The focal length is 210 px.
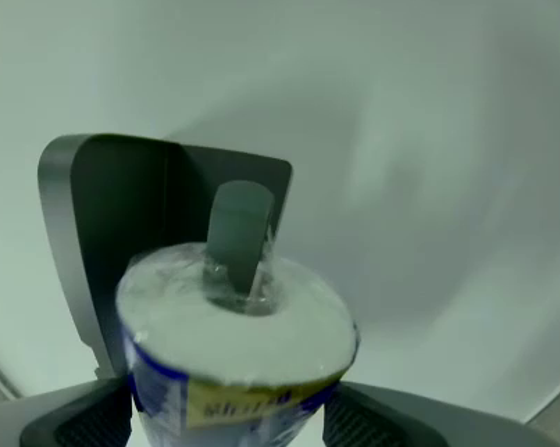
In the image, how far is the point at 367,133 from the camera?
5.43 inches

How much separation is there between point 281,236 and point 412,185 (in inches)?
3.90

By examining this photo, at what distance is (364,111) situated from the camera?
13.4 centimetres

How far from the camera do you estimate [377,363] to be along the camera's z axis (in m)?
0.190

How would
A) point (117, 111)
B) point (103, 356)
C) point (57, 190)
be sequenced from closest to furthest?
point (57, 190) → point (103, 356) → point (117, 111)

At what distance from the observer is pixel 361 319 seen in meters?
0.175

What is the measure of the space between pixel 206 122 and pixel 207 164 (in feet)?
0.092

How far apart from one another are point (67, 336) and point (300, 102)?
0.444 meters

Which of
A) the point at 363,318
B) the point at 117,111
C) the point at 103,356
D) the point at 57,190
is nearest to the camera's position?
the point at 57,190

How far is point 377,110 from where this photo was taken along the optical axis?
5.28 inches

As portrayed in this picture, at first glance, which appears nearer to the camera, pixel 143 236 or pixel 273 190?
pixel 143 236

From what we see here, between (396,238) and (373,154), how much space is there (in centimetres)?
6.1

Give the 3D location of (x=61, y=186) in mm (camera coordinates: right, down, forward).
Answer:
(-74, -19, 51)

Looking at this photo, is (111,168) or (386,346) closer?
(111,168)

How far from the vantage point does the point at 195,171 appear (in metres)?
0.139

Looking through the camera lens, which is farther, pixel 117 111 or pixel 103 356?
pixel 117 111

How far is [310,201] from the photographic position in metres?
0.149

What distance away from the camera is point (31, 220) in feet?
0.474

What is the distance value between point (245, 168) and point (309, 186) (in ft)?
0.143

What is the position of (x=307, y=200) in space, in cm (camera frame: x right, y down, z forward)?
(1.9, -1.6, 14.9)

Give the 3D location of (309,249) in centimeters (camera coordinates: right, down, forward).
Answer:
(2.2, 1.8, 15.8)

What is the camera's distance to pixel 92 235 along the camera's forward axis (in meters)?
0.064

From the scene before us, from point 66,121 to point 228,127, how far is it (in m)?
0.151
